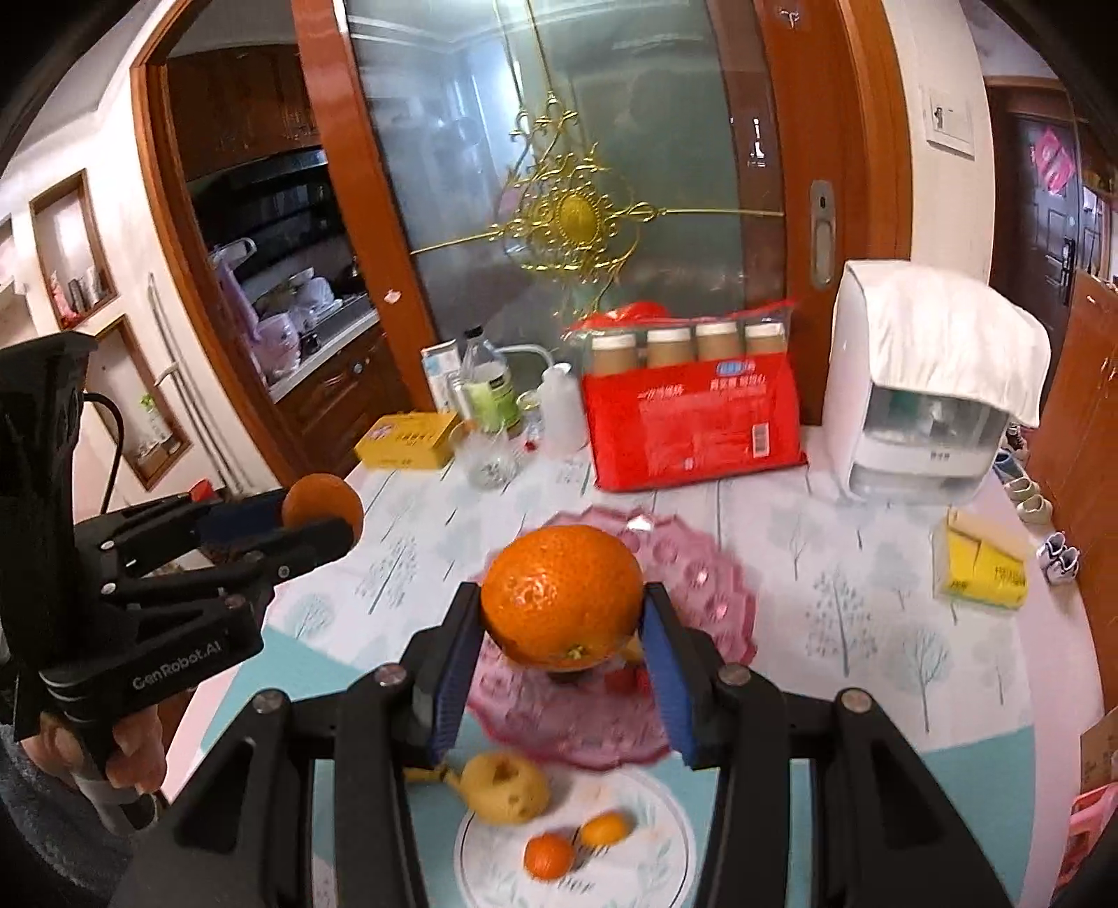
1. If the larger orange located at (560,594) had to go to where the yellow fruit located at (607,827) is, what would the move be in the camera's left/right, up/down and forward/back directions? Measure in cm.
3.7 centimetres right; 24.4 centimetres down; 15.1 centimetres forward.
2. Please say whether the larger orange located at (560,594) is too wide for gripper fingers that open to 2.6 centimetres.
Yes.
